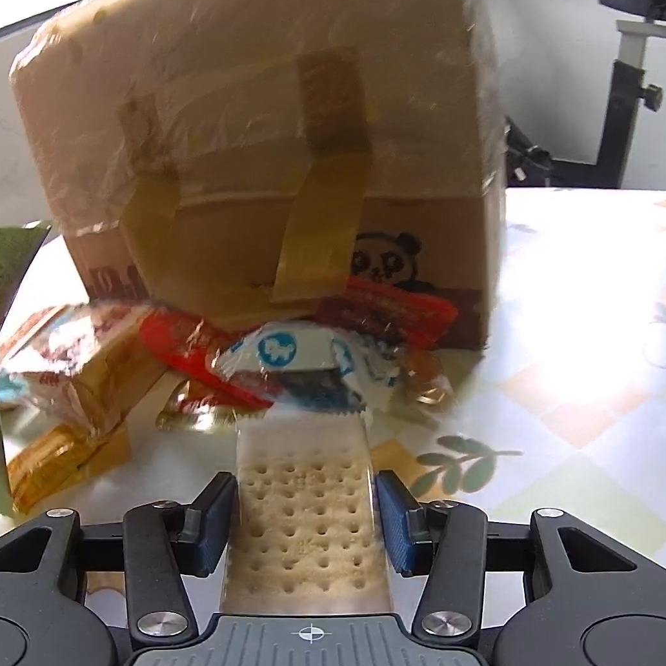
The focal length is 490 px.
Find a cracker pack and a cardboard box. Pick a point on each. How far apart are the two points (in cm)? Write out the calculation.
Cracker pack: pixel (306, 532), depth ≈ 11.5 cm
Cardboard box: pixel (264, 130), depth ≈ 20.7 cm
Difference across the image ≈ 15.4 cm
Depth difference = 20.7 - 11.5 = 9.2 cm
Distance = sqrt(difference across the image^2 + depth difference^2) = sqrt(15.4^2 + 9.2^2) = 17.9 cm
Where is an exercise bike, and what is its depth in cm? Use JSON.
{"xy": [637, 48], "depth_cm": 60.0}
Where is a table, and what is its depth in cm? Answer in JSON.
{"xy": [651, 435], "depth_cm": 17.3}
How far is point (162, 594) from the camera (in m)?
0.065
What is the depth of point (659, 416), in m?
0.180
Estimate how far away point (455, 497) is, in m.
0.177
